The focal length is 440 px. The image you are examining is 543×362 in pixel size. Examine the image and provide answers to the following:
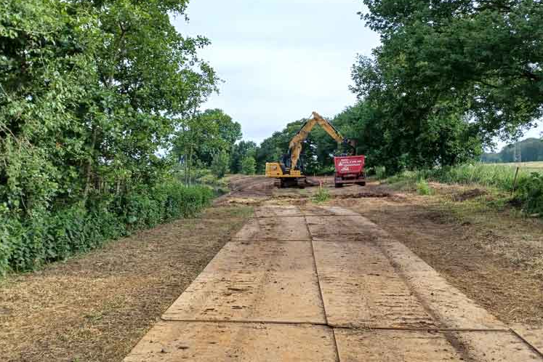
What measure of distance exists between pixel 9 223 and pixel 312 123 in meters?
20.8

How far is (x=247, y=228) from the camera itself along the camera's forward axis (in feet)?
36.9

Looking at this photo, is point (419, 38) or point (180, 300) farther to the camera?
point (419, 38)

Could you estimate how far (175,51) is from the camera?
11.2 meters

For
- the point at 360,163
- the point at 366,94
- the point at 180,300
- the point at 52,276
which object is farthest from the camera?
the point at 366,94

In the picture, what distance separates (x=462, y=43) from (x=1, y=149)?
935 centimetres

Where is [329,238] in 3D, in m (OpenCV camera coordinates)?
(1.25, 1.21, 9.38)

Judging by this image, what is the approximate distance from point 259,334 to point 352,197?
51.2ft

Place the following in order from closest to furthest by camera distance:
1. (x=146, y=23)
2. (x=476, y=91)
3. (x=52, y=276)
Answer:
(x=52, y=276)
(x=146, y=23)
(x=476, y=91)

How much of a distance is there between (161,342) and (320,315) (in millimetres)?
1574

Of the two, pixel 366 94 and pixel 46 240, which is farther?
pixel 366 94

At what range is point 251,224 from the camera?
1212 centimetres

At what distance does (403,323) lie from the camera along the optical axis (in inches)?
170

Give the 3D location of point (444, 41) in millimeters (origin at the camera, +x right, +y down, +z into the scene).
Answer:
(4025, -3252, 9973)

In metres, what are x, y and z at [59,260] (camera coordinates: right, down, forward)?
(-3.49, 1.31, 7.60)

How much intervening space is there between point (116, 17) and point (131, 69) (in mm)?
1543

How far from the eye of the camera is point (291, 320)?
4448 mm

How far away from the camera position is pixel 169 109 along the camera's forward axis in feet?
35.6

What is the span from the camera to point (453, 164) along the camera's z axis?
1118 inches

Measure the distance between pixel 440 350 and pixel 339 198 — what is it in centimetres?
1587

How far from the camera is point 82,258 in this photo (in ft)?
25.9

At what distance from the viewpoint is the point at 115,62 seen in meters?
9.62
